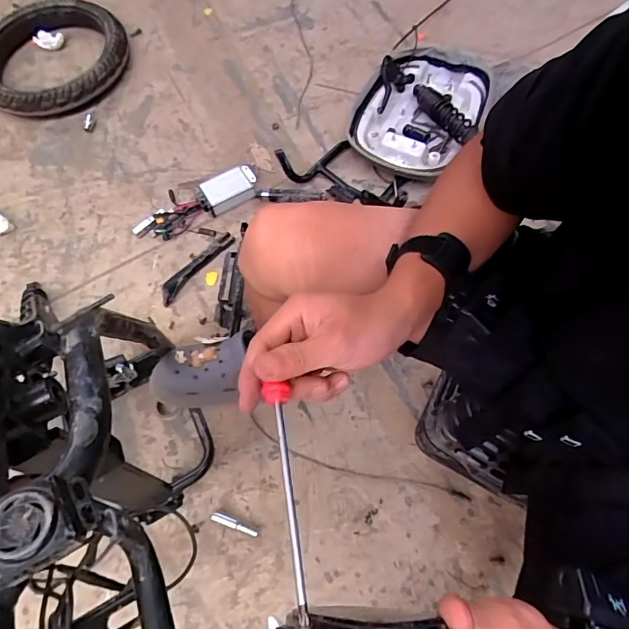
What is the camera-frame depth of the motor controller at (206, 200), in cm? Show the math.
Edge pixels: (131, 232), (256, 172)
Real size parallel to the image plane: about 29.8 cm
Size in pixels = sqrt((256 - 131)^2 + (232 - 172)^2) = 139 px
Focal length: about 460 px
Depth = focal length * real size / size in pixels = 460 * 29.8 / 139 = 98.6 cm
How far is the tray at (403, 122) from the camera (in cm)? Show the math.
Edge pixels: (465, 55), (394, 172)
Real size parallel to the image plane: about 31.8 cm
Size in pixels = sqrt((465 - 394)^2 + (172 - 55)^2) = 137 px
Depth = focal length * real size / size in pixels = 460 * 31.8 / 137 = 106.8 cm
